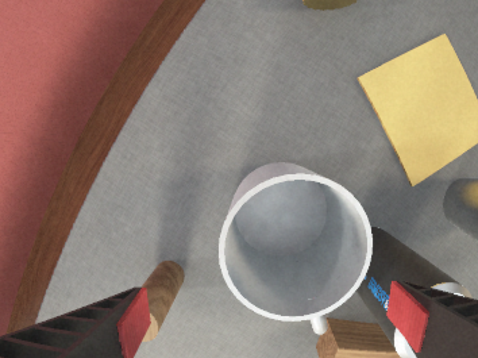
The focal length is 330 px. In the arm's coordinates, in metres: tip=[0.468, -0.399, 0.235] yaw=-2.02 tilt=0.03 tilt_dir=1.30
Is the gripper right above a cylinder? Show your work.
Cylinder: pixel (162, 293)
Spot straight below the gripper: (262, 223)
Gap right in the picture ≈ -0.073 m
Gap up in the picture ≈ -0.040 m
Picture right, in the arm's axes = (cos(yaw), sin(yaw)) = (cos(-2.02), sin(-2.02)) = (-0.434, -0.901)
Picture up, in the arm's axes = (-sin(yaw), cos(yaw)) = (0.901, -0.434)
Move = gap right * picture right + gap up * picture up = -0.073 * (-0.434, -0.901) + (-0.040) * (0.901, -0.434) = (-0.004, 0.083) m
Target = tip + move = (0.468, -0.399) + (-0.004, 0.083) = (0.464, -0.316) m
Distance to move = sqrt((-0.004)^2 + 0.083^2) = 0.083 m
Lined up (within 0.02 m)? 0.083 >= 0.02, so no
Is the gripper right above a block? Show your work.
Block: pixel (361, 354)
Spot straight below the gripper: (262, 223)
Gap right in the picture ≈ 0.081 m
Gap up in the picture ≈ -0.104 m
Picture right, in the arm's axes = (cos(yaw), sin(yaw)) = (cos(-2.02), sin(-2.02)) = (-0.434, -0.901)
Picture up, in the arm's axes = (-sin(yaw), cos(yaw)) = (0.901, -0.434)
Move = gap right * picture right + gap up * picture up = 0.081 * (-0.434, -0.901) + (-0.104) * (0.901, -0.434) = (-0.129, -0.028) m
Target = tip + move = (0.468, -0.399) + (-0.129, -0.028) = (0.339, -0.427) m
Distance to move = sqrt((-0.129)^2 + (-0.028)^2) = 0.132 m
Lined up (within 0.02 m)? 0.132 >= 0.02, so no
